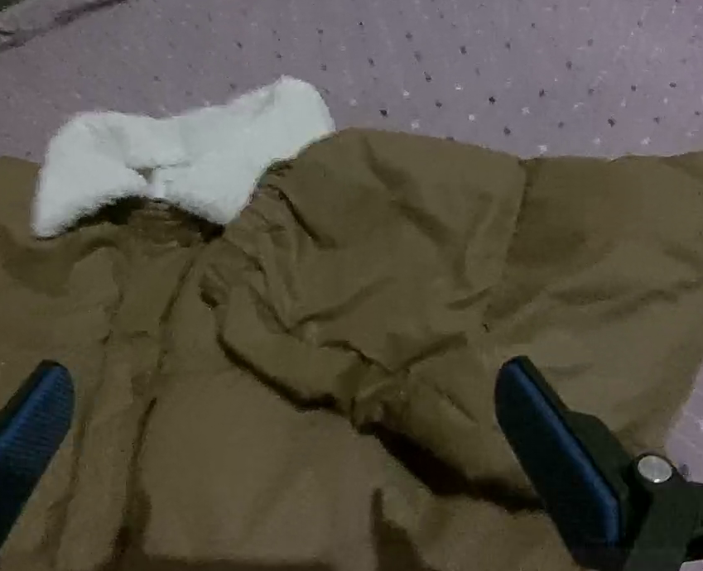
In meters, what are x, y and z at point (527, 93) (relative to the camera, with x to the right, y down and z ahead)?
(0.173, -0.175, 0.441)

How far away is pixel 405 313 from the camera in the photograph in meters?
0.22

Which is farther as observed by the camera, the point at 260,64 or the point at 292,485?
the point at 260,64

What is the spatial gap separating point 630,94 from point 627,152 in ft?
0.30

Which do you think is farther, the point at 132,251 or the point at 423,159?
the point at 132,251

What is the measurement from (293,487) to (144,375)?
0.350 feet

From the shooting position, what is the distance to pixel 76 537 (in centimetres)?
19.3

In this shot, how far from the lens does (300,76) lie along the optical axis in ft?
1.67

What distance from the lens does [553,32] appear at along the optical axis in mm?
499

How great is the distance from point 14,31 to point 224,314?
92.7 centimetres

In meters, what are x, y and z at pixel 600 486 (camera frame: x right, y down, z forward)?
(0.044, 0.036, 0.076)

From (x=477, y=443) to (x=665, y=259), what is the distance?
10.8 cm

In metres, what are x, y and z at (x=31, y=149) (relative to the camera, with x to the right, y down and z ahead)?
(-0.383, -0.156, 0.512)

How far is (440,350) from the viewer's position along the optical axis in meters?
0.21

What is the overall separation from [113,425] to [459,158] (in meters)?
0.22

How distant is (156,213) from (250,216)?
0.348ft

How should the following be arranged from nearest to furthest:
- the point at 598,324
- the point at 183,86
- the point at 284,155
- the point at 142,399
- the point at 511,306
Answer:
the point at 598,324 → the point at 511,306 → the point at 142,399 → the point at 284,155 → the point at 183,86

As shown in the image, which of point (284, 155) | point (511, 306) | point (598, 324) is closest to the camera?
point (598, 324)

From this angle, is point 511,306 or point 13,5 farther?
point 13,5

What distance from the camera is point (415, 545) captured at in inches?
7.86

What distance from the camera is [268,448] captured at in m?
0.21

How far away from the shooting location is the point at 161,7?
69.5 cm

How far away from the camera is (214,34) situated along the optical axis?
0.60m
